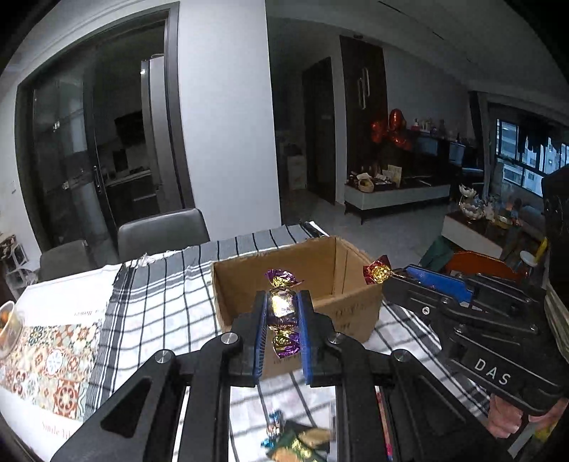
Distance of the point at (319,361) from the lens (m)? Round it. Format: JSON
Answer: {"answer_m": 0.07}
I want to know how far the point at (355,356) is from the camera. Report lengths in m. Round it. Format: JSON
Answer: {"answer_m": 0.07}
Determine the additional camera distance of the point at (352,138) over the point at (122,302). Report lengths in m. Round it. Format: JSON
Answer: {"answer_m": 1.81}
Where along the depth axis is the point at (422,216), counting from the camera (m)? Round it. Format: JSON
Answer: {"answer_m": 2.55}
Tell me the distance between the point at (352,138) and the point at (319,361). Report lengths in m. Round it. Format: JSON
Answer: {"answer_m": 2.67}
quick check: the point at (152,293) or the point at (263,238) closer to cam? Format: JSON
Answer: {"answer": "point at (152,293)"}
